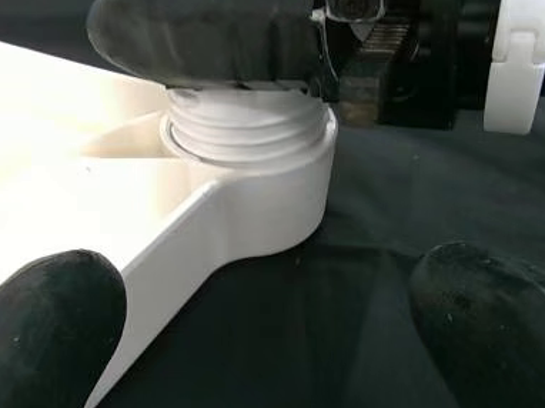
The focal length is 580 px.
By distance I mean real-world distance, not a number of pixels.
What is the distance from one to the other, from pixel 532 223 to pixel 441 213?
0.099ft

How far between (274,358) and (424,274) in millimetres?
76

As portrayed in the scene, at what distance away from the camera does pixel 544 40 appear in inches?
4.36

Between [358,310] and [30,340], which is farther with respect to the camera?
[358,310]

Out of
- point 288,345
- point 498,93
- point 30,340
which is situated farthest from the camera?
point 288,345

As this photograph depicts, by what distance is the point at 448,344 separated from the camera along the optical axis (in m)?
0.088

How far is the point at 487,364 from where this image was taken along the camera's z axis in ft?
0.253

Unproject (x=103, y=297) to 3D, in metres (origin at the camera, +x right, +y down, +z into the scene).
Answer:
(-0.026, 0.014, 0.086)

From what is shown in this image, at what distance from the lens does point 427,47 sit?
4.65 inches

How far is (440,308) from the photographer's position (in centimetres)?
9.2

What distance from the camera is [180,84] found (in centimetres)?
15.6

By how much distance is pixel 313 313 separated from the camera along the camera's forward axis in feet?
0.576

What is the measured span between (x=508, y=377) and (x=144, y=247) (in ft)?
0.305

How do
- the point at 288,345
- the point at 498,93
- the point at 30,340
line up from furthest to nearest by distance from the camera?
the point at 288,345 → the point at 498,93 → the point at 30,340

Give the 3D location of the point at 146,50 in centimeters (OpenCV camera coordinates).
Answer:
(-3.2, -3.9, 14.7)

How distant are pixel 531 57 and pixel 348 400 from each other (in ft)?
0.300

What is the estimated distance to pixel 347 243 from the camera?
0.651ft

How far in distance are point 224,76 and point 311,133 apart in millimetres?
39

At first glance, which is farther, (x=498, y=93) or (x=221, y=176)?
(x=221, y=176)

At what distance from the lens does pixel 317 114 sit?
0.563 ft

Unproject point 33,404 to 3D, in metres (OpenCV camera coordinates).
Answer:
(-0.026, 0.022, 0.059)

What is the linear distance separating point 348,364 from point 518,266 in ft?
0.275

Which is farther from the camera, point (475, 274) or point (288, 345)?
point (288, 345)
